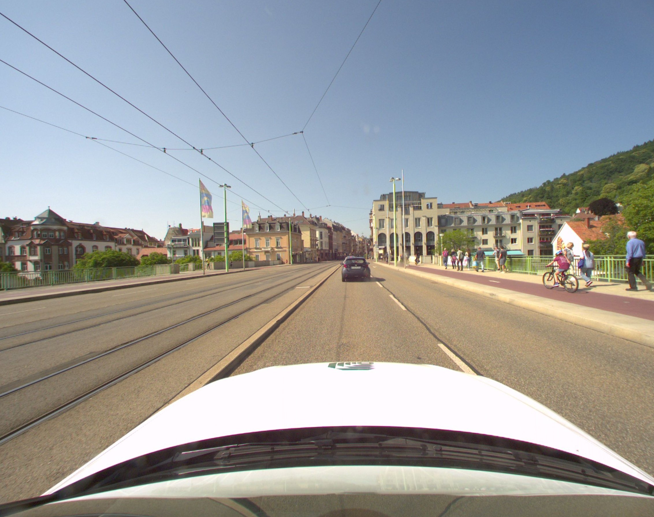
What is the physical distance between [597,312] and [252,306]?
8725 millimetres

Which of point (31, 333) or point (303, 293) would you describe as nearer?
point (31, 333)

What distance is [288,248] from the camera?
232 ft

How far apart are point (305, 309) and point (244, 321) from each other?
2.09 metres

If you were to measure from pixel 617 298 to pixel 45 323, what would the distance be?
14583mm

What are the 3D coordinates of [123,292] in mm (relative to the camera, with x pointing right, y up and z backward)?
(-10879, -1805, -15982)

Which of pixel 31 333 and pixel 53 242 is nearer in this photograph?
pixel 31 333

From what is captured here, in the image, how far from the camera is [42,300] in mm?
14254

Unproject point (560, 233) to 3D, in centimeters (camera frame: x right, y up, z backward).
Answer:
(4601, 492, -5181)

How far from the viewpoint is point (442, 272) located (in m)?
19.5

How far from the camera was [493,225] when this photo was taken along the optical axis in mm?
62123

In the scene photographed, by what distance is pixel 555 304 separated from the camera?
6756mm

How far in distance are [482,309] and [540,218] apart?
68.5m

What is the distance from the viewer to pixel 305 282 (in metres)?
16.1

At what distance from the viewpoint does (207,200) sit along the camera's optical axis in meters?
30.3

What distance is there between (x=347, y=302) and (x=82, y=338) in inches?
250

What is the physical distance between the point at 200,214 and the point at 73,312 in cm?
2179

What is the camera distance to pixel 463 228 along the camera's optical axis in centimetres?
6377

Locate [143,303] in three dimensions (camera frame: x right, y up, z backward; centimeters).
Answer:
(-625, -153, -1015)

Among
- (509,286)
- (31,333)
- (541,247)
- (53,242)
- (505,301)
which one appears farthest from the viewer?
(53,242)

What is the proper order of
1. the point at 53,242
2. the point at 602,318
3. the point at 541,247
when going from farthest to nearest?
1. the point at 53,242
2. the point at 541,247
3. the point at 602,318

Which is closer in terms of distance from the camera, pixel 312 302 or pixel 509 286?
pixel 312 302

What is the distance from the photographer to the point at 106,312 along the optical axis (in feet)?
28.6
